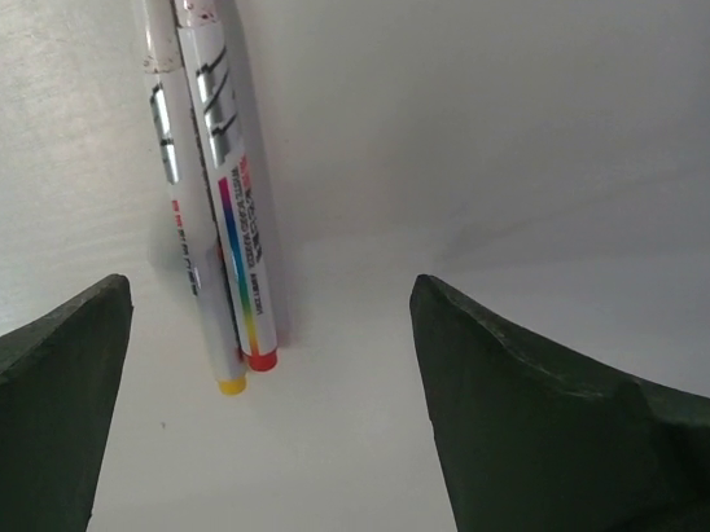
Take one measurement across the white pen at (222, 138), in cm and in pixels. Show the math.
Physical size ~ 1.0 cm
Endpoints: (201, 143), (242, 135)
Size in the image = sqrt((242 - 201)**2 + (143 - 135)**2) = 42 px
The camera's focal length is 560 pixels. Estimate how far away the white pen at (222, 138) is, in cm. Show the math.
Depth = focal length * physical size / size in the image = 560 * 1.0 / 42 = 13.3 cm
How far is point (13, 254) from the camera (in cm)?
16.3
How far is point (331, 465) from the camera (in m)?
0.199
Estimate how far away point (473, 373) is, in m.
0.103
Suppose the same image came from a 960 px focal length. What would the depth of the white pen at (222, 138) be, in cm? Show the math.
Depth = focal length * physical size / size in the image = 960 * 1.0 / 42 = 22.9 cm
